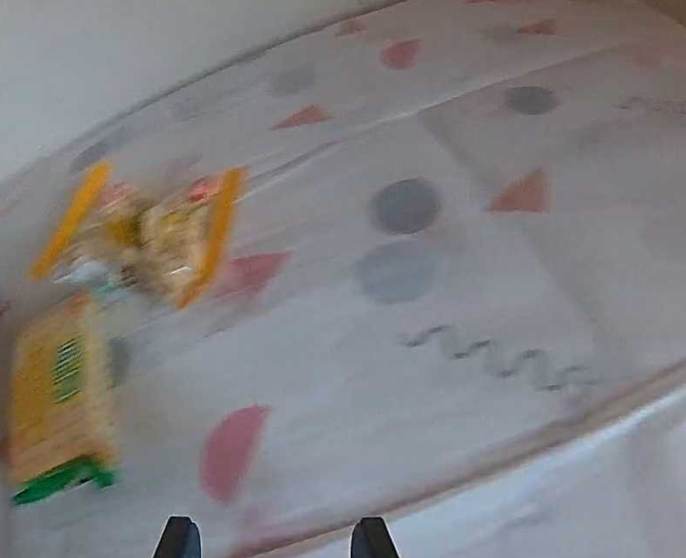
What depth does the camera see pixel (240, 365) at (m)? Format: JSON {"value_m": 0.20}
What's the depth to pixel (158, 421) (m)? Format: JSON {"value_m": 0.20}
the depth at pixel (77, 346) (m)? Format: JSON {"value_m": 0.21}
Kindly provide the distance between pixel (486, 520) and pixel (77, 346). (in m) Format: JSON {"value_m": 0.18}
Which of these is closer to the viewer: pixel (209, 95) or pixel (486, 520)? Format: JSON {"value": "pixel (486, 520)"}
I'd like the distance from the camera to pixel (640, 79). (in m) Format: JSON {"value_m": 0.25}
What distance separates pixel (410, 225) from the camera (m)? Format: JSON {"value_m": 0.22}
